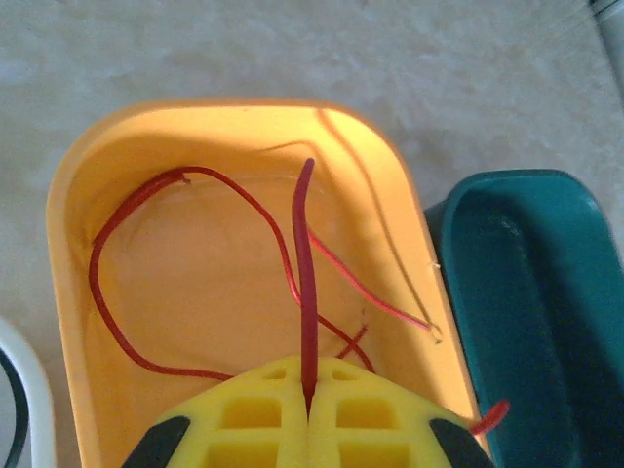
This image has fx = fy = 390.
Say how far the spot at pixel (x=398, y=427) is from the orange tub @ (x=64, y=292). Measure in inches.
4.4 in.
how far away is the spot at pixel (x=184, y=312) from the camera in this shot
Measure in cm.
19.7 cm.
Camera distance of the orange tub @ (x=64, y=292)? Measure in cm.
12.4 cm.
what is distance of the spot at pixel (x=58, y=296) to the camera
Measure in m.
0.124 m.
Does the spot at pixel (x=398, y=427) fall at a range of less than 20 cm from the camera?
Yes.
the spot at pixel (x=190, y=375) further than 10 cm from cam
Yes.
